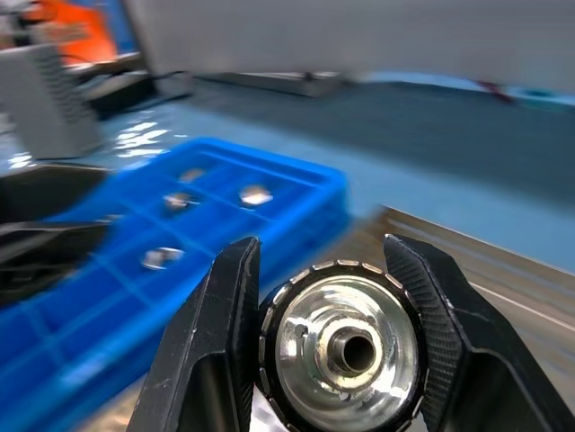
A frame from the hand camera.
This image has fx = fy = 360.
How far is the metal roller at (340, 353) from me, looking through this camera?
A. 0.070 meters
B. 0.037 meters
A
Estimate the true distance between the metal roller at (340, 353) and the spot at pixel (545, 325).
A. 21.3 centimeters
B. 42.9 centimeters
A
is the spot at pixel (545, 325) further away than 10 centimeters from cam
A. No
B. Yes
B
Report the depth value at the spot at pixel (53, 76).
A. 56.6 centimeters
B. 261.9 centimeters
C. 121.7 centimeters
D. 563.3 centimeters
A
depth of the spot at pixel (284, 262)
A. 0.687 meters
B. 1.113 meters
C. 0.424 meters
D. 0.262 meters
D
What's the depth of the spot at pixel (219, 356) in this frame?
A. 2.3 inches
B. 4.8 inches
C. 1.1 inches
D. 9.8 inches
A
